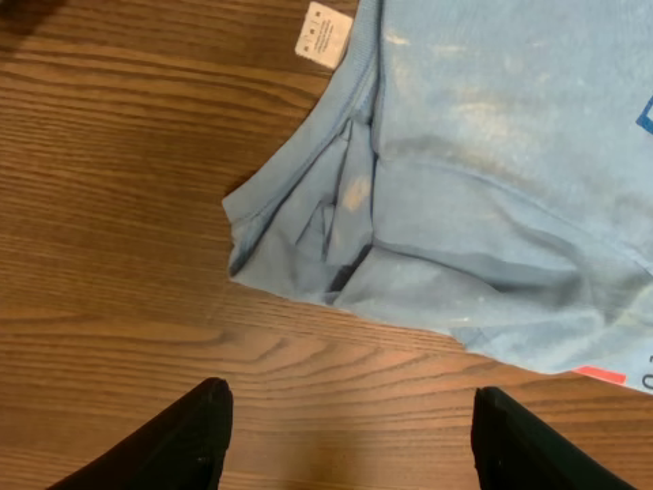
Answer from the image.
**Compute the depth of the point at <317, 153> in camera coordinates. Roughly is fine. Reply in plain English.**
The point at <317, 153> sits 0.25 meters from the camera.

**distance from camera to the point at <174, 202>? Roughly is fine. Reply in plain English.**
The range from the camera to the point at <174, 202> is 0.26 meters.

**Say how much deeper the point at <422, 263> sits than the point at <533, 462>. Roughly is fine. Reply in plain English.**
Relative to the camera, the point at <422, 263> is deeper than the point at <533, 462> by 0.20 meters.

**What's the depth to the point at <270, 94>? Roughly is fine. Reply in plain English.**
From the lens, the point at <270, 94> is about 0.24 meters away.

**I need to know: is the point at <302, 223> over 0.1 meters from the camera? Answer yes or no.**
yes

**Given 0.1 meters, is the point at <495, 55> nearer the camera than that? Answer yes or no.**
no

